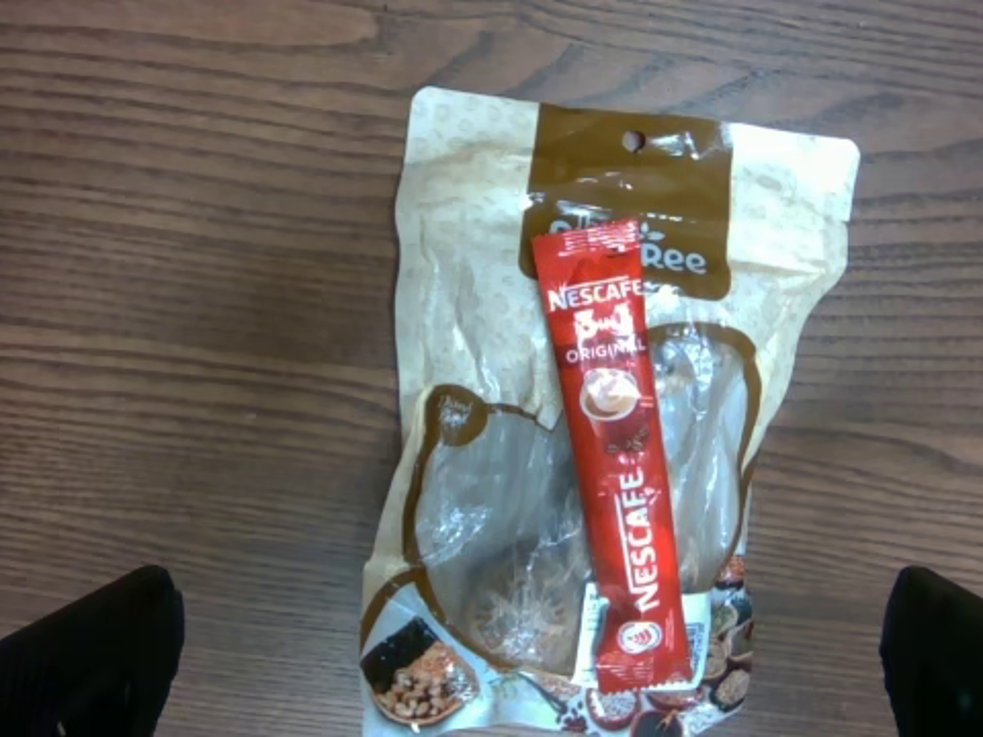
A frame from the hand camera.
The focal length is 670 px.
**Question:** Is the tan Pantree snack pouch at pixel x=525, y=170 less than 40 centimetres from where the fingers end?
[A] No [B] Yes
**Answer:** B

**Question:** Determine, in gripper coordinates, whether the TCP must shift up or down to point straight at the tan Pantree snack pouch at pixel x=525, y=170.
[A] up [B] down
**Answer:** A

